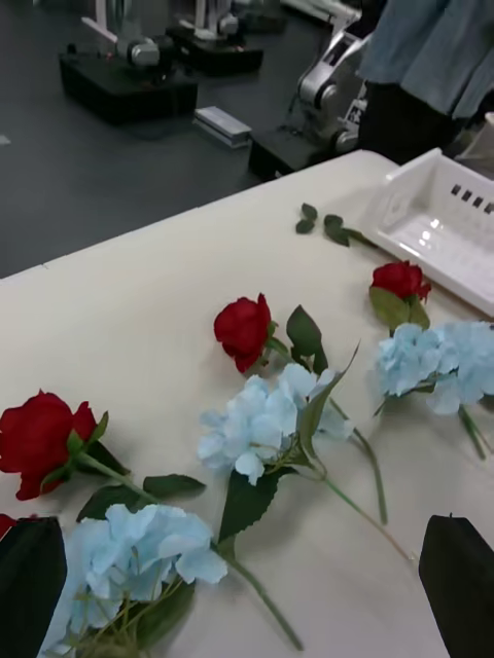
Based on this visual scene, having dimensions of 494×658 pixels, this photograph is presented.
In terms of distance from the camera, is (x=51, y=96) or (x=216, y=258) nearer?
(x=216, y=258)

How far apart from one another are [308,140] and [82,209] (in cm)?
136.7

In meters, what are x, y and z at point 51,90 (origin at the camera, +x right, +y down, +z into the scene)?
(-1.266, -1.570, 2.621)

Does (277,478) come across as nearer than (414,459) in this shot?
Yes

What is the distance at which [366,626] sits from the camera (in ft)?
1.132

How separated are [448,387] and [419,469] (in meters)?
0.102

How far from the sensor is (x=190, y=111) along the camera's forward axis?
2.775 metres

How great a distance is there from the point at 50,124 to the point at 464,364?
264.2 cm

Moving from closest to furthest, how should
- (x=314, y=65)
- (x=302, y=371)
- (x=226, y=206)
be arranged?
(x=302, y=371) → (x=226, y=206) → (x=314, y=65)

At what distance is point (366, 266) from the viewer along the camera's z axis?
2.308 ft

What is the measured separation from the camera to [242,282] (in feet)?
1.999

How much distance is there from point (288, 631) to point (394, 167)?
102.1 centimetres

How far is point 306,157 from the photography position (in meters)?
2.267

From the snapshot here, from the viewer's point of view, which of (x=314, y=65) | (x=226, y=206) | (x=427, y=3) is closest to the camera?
(x=226, y=206)

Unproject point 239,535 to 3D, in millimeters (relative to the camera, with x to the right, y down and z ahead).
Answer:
(-5, 192, 373)

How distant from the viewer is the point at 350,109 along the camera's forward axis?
6.223ft

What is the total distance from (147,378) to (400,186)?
579 millimetres

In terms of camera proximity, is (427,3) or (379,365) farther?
(427,3)

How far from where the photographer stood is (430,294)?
27.08 inches

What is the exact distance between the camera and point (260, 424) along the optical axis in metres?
0.331

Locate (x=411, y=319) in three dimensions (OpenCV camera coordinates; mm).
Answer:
(245, -15, 594)

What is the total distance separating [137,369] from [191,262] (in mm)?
214

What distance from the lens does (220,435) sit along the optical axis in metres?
0.366
